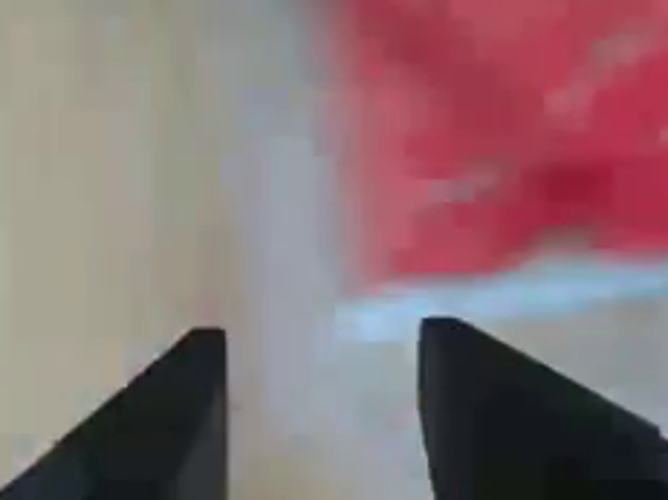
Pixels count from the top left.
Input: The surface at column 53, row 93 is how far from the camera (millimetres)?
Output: 246 mm
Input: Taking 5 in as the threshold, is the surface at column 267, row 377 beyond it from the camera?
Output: yes
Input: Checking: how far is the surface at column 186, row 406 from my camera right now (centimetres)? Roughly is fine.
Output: 8 cm
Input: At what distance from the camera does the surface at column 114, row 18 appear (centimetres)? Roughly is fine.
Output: 25 cm
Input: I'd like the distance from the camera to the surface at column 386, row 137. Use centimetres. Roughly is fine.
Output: 26 cm
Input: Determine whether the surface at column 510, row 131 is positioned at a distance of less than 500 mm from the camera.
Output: yes
